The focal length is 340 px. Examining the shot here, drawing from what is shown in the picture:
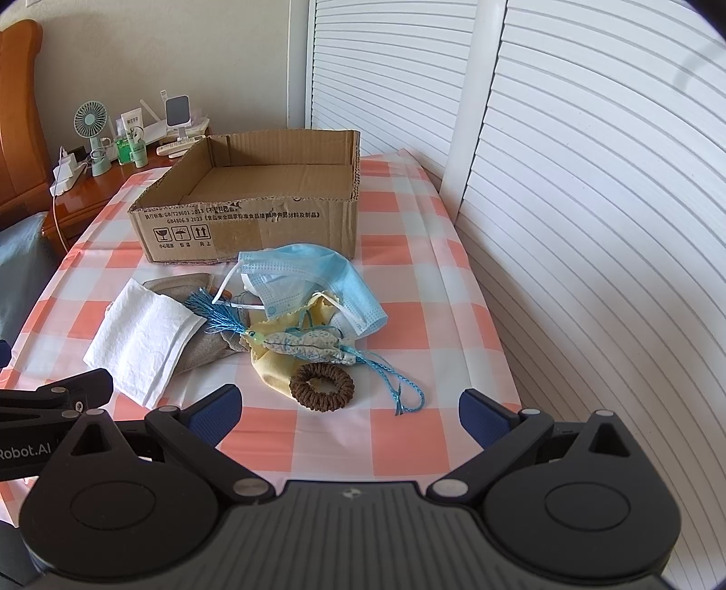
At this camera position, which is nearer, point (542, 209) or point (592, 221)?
point (592, 221)

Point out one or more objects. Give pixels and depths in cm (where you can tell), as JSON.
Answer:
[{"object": "blue braided cord", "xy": [389, 379]}, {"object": "yellow cloth", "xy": [272, 363], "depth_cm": 26.3}, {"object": "blue tassel", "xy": [218, 312], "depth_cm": 28.3}, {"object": "blue-patterned fabric sachet", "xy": [308, 344], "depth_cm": 24.8}]

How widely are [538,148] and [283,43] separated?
93.9cm

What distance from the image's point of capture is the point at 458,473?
6.6 centimetres

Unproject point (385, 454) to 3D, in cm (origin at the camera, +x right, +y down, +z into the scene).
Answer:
(2.3, 10.4, 22.8)

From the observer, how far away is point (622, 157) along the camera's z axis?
0.228m

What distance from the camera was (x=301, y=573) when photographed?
0.040m

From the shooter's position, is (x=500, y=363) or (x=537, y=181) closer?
(x=500, y=363)

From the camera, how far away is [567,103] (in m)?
0.258

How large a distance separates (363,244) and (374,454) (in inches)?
9.61

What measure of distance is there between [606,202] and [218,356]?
40.7 centimetres

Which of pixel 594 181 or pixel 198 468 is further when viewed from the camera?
pixel 594 181

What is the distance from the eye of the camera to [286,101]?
97.9 cm

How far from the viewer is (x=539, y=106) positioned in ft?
0.964

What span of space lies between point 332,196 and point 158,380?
316mm

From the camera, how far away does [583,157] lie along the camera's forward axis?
27.2cm

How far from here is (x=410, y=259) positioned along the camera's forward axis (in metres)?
0.377

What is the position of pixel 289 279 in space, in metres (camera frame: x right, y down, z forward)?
(-0.054, -0.026, 0.282)
